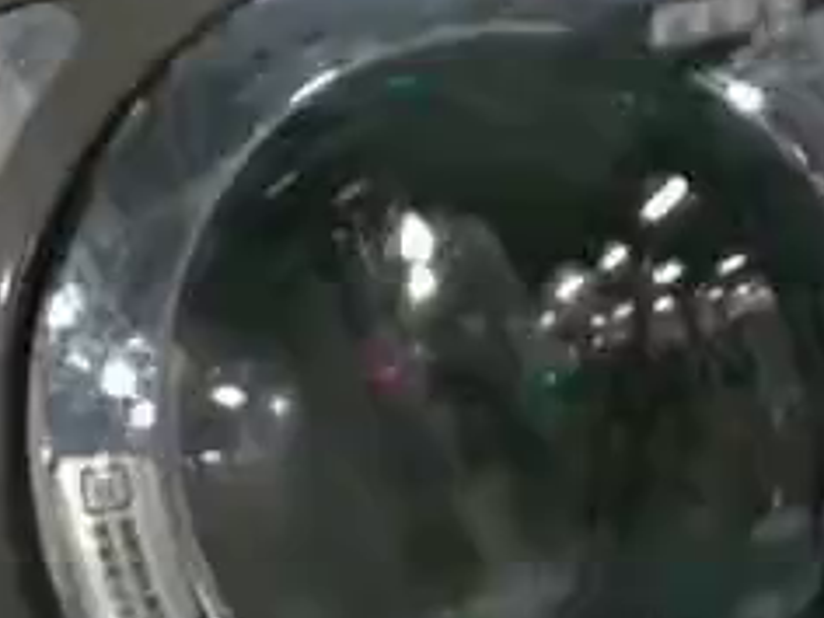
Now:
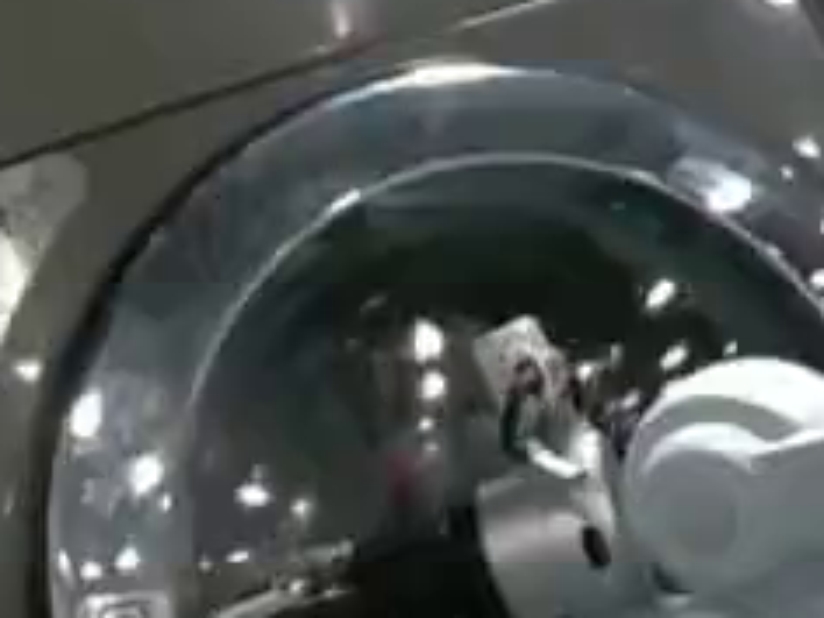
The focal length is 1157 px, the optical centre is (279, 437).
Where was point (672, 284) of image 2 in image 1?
[681, 180]
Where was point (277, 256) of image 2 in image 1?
[276, 120]
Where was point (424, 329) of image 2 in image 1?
[422, 210]
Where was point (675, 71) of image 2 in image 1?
out of view
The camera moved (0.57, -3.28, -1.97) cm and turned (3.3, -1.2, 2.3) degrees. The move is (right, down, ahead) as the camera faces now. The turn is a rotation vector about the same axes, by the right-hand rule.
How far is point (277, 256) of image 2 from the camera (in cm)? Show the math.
Same point in image 1: (276, 120)
Lens distortion: small
With the camera's turn undone = (276, 120) rotated by (-3.3, 1.2, -2.3) degrees = (289, 190)
Shift in y = 190 - 256 = -66 px
Pixels from centre = 190 - 437 = -247 px
Depth = (focal length × move down - pixels from centre × move ahead) / shift = (1157 × (-3.28) - (-247) × (-1.97)) / (-66) = (-3794.96 - 486.59) / (-66) = -4281.55 / (-66) = 64.9 cm
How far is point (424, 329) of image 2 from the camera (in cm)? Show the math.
Same point in image 1: (422, 210)
Lens distortion: small
With the camera's turn undone = (422, 210) rotated by (-3.3, 1.2, -2.3) degrees = (437, 272)
Shift in y = 272 - 329 = -57 px
Pixels from centre = 272 - 437 = -165 px
Depth = (focal length × move down - pixels from centre × move ahead) / shift = (1157 × (-3.28) - (-165) × (-1.97)) / (-57) = (-3794.96 - 325.05) / (-57) = -4120.01 / (-57) = 72.3 cm
